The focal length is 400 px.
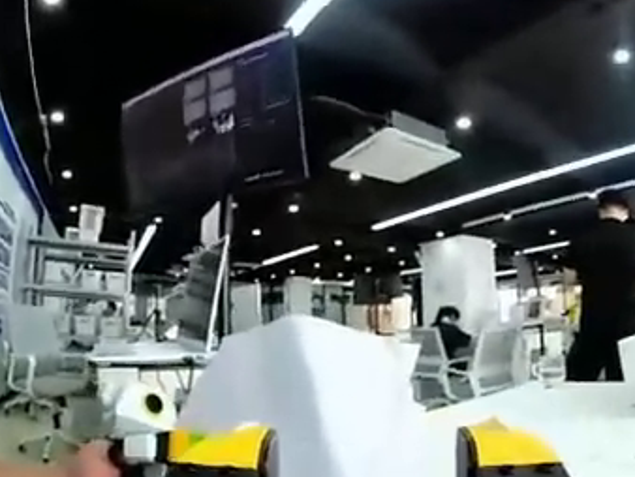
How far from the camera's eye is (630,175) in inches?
154.63

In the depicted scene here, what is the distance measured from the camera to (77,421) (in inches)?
88.43

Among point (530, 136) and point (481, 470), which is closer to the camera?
point (481, 470)

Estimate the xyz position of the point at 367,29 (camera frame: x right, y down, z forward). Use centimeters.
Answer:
(31.2, -147.6, 249.1)

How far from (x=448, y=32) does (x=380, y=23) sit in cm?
49.1

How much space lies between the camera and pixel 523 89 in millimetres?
2886

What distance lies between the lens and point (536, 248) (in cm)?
545.5

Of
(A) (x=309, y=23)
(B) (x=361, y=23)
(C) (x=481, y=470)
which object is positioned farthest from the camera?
(B) (x=361, y=23)

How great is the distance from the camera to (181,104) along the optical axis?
94.5cm

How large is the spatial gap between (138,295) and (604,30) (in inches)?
235.45

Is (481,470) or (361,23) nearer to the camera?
(481,470)

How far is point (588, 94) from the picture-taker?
2.757 m

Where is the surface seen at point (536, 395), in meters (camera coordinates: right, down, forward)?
(0.551, 0.403, 0.842)

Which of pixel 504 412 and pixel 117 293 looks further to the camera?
pixel 117 293

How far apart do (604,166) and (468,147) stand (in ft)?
6.161

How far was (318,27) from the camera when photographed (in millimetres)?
2501

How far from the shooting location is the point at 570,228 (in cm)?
543.5

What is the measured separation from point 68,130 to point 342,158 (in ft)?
9.760

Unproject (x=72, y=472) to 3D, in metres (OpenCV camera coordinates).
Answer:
(-0.243, 0.216, 0.275)

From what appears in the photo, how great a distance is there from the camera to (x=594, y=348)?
1.708 metres

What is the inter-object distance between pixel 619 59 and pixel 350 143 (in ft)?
8.249

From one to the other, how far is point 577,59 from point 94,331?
5662 millimetres

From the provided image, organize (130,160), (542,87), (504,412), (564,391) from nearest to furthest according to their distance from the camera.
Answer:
(504,412), (564,391), (130,160), (542,87)
